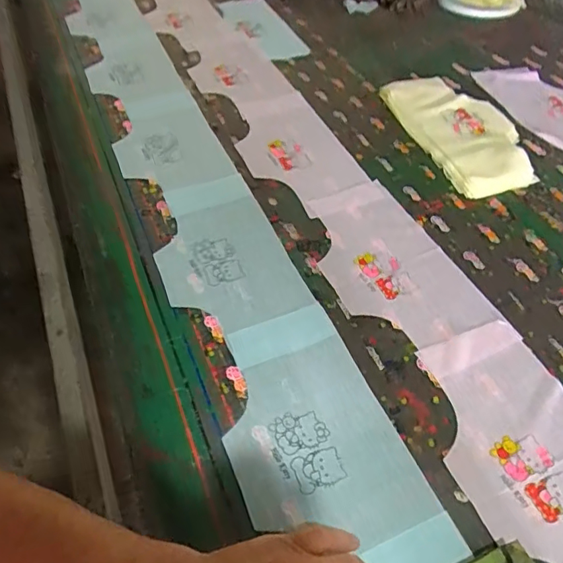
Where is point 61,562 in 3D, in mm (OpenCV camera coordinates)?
(-142, 182, 319)

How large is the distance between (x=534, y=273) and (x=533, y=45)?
2.518ft

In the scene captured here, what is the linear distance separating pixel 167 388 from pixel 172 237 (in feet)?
0.791

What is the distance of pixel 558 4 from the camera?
132.4cm

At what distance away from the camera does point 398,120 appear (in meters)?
0.888

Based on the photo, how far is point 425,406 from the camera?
20.87 inches

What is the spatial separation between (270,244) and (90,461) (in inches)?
13.82

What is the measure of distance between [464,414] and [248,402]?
231mm

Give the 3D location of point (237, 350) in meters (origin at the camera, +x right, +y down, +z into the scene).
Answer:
(-0.051, 0.080, 0.573)

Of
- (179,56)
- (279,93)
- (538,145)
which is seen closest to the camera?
(538,145)

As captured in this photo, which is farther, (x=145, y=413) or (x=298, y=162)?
(x=298, y=162)

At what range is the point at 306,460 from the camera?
49.3 cm

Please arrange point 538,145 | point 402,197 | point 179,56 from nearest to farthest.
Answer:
point 402,197, point 538,145, point 179,56

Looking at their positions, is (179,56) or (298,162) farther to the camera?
(179,56)

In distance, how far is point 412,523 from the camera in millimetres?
455

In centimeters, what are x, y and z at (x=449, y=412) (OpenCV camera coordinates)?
(17.9, 13.9, 52.5)

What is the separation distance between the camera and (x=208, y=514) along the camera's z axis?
47.0 centimetres

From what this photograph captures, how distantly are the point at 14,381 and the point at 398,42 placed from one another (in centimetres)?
175.8

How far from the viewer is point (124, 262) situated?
0.673m

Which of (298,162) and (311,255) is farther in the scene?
(298,162)

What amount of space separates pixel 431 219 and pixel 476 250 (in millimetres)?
80

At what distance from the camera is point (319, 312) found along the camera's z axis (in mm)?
610

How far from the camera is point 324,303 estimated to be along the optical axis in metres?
0.623
